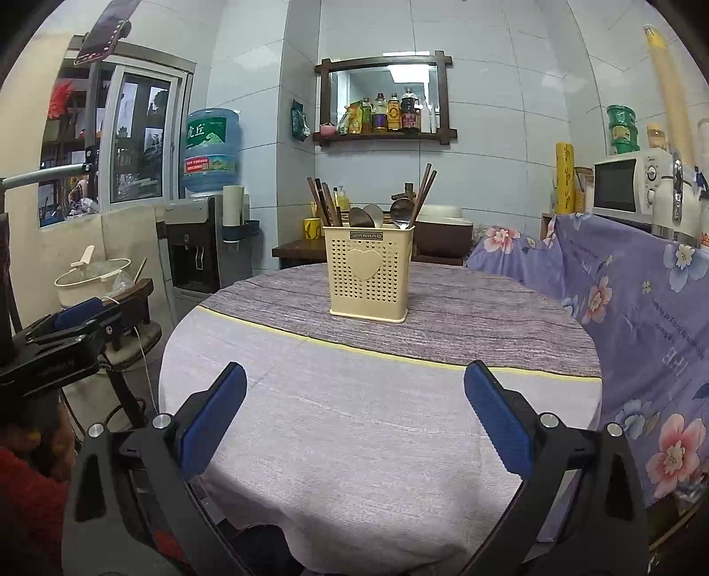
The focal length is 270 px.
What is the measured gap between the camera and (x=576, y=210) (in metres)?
0.922

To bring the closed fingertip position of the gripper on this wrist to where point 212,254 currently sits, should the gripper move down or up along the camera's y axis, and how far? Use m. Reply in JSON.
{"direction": "up", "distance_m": 0.166}

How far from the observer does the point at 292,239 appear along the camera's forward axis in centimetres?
132.3

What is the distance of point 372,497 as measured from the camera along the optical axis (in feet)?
0.509

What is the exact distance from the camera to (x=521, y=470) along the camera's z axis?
0.182 feet

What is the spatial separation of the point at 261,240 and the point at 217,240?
252mm

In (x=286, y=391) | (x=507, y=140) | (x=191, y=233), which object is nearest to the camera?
(x=286, y=391)

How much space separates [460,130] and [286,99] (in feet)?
2.937

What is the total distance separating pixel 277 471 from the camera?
17.7cm

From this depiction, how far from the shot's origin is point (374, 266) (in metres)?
0.428

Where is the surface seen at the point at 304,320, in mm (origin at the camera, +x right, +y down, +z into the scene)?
(-87, 59, 458)

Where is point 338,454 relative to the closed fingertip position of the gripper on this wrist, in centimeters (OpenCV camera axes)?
(-1.5, 10.6, 6.9)

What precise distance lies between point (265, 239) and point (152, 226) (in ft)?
1.857

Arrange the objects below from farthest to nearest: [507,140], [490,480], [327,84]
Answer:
[327,84]
[507,140]
[490,480]

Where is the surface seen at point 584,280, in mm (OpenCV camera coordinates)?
(817, -20, 717)

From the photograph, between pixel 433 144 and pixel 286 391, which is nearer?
pixel 286 391

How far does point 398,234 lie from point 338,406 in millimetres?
256

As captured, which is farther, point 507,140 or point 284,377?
point 507,140

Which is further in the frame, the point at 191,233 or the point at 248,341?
the point at 191,233

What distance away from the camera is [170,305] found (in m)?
1.118

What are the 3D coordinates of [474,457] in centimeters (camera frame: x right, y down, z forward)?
(10.1, 14.5, 18.0)

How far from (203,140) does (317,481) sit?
1230 millimetres

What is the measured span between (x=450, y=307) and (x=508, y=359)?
195 mm

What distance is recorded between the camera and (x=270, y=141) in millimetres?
1074

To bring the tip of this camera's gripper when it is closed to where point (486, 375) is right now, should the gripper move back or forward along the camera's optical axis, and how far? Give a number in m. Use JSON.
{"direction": "back", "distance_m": 0.035}

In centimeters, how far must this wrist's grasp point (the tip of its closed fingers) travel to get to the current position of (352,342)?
26.3

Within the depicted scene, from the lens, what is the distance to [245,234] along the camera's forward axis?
1060mm
